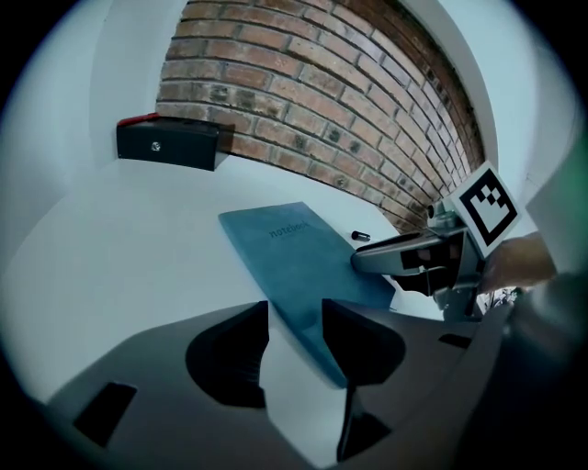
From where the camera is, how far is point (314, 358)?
3.46 inches

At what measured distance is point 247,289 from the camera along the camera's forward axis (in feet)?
0.370

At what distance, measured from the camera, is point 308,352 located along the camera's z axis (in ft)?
0.296

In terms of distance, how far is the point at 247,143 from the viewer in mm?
324

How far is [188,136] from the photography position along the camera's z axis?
0.578 ft

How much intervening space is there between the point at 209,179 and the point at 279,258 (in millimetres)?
189

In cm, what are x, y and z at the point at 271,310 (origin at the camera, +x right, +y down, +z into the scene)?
(-2.1, 6.4, 10.6)

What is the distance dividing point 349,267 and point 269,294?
0.098 metres

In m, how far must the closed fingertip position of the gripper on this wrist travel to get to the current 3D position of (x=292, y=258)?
0.051

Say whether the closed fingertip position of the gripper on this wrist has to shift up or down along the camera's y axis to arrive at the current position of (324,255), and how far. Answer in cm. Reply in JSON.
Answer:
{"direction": "up", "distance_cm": 2.9}

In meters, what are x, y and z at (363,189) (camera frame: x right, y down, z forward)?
(0.254, -0.166, 0.483)

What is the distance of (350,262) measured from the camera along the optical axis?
16.7 centimetres

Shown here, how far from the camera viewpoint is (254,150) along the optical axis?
340 millimetres

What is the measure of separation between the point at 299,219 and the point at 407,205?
667 millimetres

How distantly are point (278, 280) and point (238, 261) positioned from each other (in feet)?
0.144

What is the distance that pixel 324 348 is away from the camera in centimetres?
9.5

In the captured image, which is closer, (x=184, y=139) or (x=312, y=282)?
(x=312, y=282)

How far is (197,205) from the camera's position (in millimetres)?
157

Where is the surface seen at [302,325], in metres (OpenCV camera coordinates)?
(0.005, 0.077, 0.104)

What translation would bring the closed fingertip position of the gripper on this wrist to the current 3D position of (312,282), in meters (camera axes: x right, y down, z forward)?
(0.008, -0.006, 0.020)

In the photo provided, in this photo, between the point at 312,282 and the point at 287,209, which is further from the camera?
the point at 287,209

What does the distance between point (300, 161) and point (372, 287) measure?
375mm

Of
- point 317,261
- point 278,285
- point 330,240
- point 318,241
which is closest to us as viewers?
point 278,285

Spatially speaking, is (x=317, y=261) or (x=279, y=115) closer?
(x=317, y=261)

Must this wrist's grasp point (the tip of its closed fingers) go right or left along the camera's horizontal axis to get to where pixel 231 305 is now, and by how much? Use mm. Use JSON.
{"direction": "left", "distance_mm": 60}

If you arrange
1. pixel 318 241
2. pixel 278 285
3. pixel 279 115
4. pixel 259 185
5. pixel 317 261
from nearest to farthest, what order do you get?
1. pixel 278 285
2. pixel 317 261
3. pixel 318 241
4. pixel 259 185
5. pixel 279 115

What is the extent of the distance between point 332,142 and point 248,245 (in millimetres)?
384
